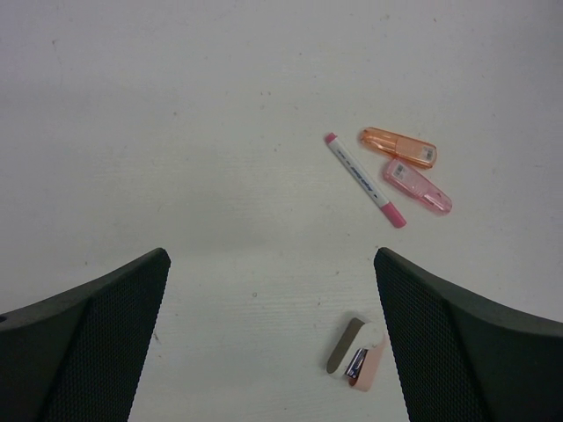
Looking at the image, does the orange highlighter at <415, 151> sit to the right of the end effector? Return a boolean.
true
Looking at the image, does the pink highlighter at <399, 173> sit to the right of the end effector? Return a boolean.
true
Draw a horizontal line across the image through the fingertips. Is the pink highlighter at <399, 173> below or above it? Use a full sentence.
In the image, the pink highlighter at <399, 173> is above the fingertips.
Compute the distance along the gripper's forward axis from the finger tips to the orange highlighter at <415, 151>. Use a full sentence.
Ignoring sideways offset, the orange highlighter at <415, 151> is ahead of the fingertips along the gripper's axis by 20.6 cm.
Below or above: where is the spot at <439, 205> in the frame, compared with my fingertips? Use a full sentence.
In the frame, the spot at <439, 205> is above the fingertips.
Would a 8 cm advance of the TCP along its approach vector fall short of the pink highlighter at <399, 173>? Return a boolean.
true
